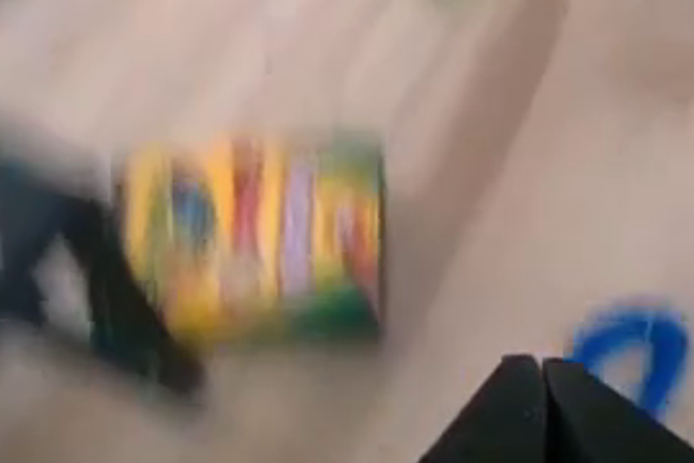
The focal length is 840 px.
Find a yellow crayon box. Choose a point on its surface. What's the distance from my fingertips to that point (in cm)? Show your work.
Where the fingertips would meet: pixel (544, 402), depth ≈ 11.0 cm
Yellow crayon box: pixel (250, 214), depth ≈ 31.0 cm
Forward = object depth - fingertip depth = 31.0 - 11.0 = 20.0 cm
Right of the fingertips ≈ -9.1 cm
Down from the fingertips ≈ -3.5 cm
Distance = √(forward² + right² + down²) = √(20.0² + (-9.1)² + (-3.5)²) = 22.2 cm
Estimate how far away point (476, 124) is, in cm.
36.5
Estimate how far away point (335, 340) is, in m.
0.317
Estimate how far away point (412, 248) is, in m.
0.335
